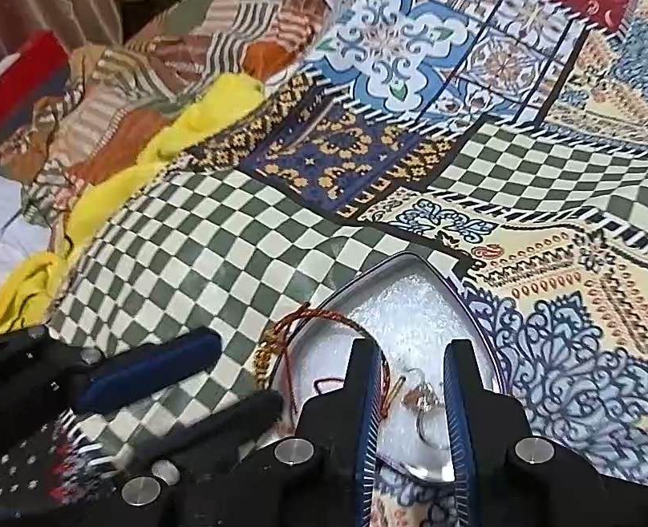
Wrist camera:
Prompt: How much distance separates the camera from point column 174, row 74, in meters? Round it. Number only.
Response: 0.87

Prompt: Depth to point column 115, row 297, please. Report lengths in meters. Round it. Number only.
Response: 0.30

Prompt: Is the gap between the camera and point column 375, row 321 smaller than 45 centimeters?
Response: yes

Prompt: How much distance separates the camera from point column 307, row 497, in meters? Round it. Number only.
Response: 0.08

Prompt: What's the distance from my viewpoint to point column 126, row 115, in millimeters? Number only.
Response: 745

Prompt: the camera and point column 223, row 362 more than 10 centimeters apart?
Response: yes

